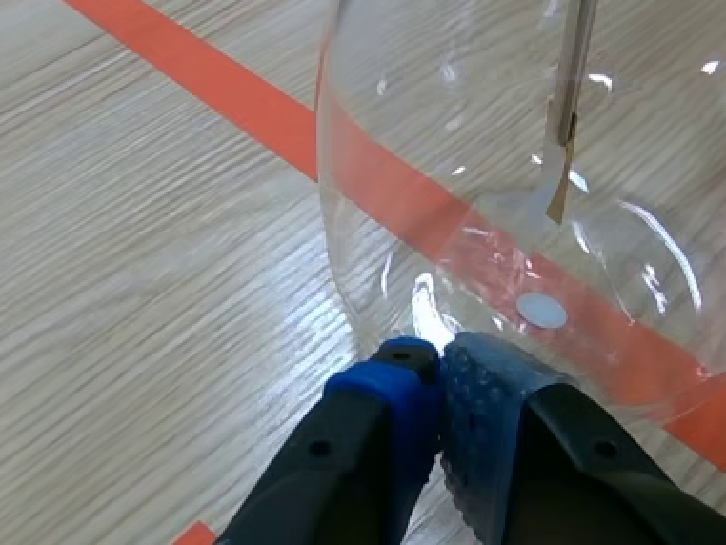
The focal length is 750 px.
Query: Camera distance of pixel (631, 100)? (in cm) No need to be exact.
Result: ~22 cm.
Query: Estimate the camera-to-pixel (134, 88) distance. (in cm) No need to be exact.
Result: ~25 cm.
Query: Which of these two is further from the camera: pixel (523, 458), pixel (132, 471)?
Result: Pixel (132, 471).
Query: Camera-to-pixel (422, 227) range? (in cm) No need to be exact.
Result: ~18 cm.
